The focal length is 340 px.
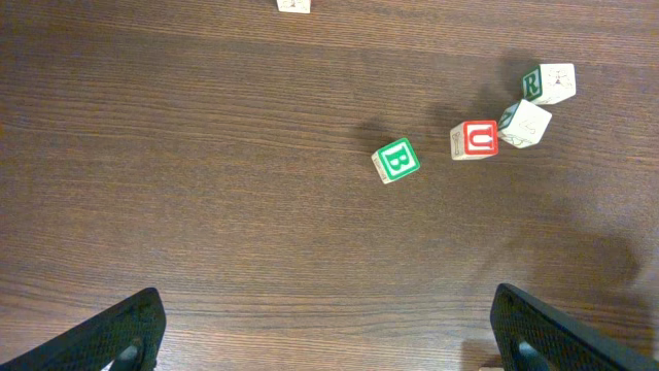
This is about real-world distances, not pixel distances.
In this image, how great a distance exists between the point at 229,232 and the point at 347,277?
0.391 ft

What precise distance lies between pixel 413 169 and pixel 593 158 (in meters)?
0.192

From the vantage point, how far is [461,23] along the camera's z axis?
335 mm

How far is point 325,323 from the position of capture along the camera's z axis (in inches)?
12.22

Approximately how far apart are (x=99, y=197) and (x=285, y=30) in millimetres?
241

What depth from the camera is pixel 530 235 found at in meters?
0.320

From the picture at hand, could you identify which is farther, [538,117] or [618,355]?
[538,117]

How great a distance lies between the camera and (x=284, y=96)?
32.6 centimetres

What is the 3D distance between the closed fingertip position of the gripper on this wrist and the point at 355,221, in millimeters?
224

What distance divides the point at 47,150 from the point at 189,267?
177 millimetres

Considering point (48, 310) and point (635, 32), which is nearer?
point (48, 310)

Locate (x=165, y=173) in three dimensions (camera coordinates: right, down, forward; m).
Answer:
(-0.157, -0.012, 0.318)

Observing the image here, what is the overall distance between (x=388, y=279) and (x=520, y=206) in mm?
146

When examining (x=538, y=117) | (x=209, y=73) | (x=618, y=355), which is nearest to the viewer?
(x=618, y=355)

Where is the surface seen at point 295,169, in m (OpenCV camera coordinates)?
(-0.033, -0.016, 0.320)

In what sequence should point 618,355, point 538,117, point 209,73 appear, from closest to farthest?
1. point 618,355
2. point 538,117
3. point 209,73

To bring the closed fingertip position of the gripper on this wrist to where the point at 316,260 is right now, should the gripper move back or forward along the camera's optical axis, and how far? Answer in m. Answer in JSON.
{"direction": "forward", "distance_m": 0.219}

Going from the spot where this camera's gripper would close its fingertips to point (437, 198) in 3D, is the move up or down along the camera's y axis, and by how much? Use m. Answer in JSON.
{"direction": "up", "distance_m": 0.022}

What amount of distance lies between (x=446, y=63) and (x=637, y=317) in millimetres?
305

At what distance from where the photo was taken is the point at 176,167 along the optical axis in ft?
1.044

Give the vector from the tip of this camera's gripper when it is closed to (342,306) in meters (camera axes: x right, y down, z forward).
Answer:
(0.012, 0.078, 0.217)

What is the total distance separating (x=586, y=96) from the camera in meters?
0.332

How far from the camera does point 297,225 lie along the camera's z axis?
31.6 cm

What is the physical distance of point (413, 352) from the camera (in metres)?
0.310

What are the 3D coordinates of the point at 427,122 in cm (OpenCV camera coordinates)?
(9.5, -6.3, 32.6)

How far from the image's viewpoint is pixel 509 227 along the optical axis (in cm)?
32.0

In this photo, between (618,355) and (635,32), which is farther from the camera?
(635,32)
